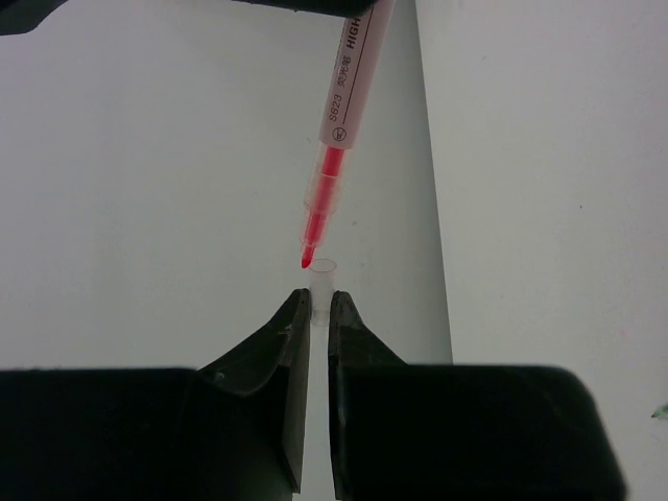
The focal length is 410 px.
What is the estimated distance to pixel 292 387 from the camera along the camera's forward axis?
0.295 ft

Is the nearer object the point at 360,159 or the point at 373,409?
the point at 373,409

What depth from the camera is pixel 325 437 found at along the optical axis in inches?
27.31

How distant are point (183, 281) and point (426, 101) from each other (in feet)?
1.835

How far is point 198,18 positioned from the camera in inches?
29.70

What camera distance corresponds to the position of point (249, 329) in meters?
0.698

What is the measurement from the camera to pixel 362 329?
0.104m

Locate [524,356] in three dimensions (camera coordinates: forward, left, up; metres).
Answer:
(0.440, -0.204, -0.109)

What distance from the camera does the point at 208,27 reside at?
0.755m

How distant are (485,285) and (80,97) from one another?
2.409 ft

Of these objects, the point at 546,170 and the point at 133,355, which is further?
the point at 133,355

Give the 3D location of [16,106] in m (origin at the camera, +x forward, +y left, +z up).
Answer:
(0.688, 0.547, 0.254)

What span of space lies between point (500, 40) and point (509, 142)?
120 millimetres

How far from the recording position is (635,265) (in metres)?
0.289

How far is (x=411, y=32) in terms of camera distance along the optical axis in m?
0.799

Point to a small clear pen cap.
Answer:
(321, 273)

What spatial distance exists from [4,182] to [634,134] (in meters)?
0.855
